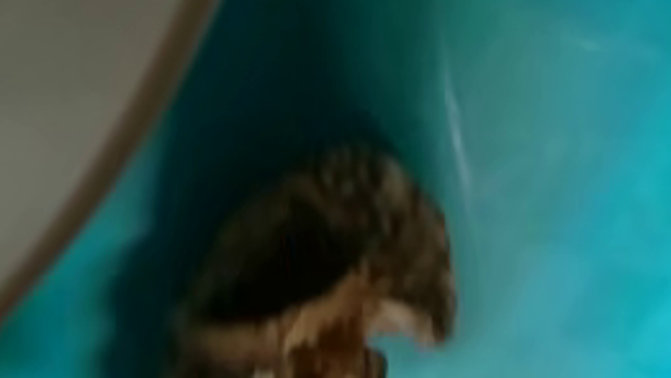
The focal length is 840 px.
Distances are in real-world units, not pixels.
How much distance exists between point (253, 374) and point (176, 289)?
21 mm

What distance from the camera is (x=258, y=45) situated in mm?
85

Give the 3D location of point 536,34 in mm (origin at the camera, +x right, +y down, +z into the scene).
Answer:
(20, -16, 88)

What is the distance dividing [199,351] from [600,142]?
5.0 centimetres

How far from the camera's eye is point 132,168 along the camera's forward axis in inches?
3.57

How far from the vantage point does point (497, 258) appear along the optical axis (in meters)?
0.102

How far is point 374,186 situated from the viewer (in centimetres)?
8.8

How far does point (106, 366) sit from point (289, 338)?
0.034 m

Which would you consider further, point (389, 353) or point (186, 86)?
point (389, 353)

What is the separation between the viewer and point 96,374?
0.105 metres

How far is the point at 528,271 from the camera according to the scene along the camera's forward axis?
0.340 ft

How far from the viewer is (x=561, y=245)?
0.102m

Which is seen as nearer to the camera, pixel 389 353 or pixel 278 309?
pixel 278 309

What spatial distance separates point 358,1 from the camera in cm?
8.4

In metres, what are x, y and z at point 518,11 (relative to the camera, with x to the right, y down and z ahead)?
(0.018, -0.018, 0.086)

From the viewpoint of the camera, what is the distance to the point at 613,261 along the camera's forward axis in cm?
10.4

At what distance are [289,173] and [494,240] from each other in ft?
0.087

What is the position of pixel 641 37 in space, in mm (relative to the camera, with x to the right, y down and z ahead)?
(31, -15, 89)

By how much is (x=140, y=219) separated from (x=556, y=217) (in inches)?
1.91

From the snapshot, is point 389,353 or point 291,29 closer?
point 291,29
